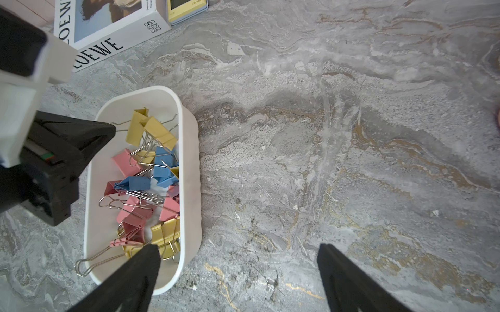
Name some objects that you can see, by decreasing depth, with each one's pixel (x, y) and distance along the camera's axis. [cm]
- yellow binder clip: [142, 157], 28.9 cm
- pink binder clip: [128, 166], 28.3 cm
- blue binder clip: [165, 182], 27.8 cm
- yellow binder clip: [135, 132], 27.5 cm
- blue binder clip: [160, 170], 27.1 cm
- pink binder clip: [170, 208], 26.8 cm
- pink binder clip: [173, 191], 26.7 cm
- yellow binder clip: [153, 127], 26.7 cm
- yellow binder clip: [130, 251], 26.5 cm
- white plastic bin: [101, 224], 26.5 cm
- pink binder clip: [110, 189], 26.5 cm
- pink binder clip: [133, 213], 26.1 cm
- blue binder clip: [131, 183], 26.1 cm
- yellow binder clip: [165, 234], 25.0 cm
- pink binder clip: [131, 235], 24.6 cm

